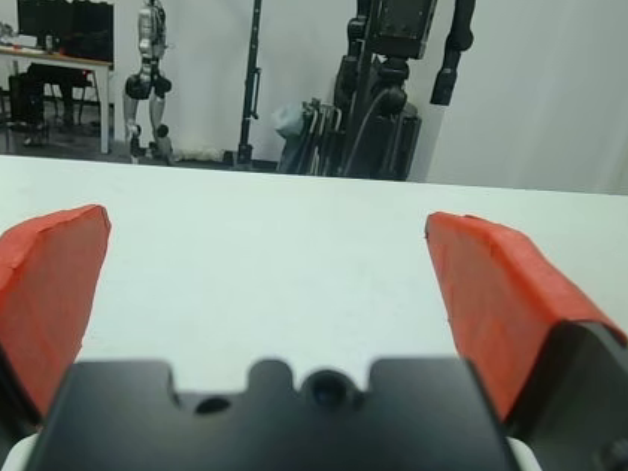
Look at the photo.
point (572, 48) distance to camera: 110.9 in
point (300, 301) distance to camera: 11.8 in
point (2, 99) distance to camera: 138.6 in
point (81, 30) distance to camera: 138.4 in
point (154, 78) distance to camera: 124.8 in
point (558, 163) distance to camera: 118.7 in
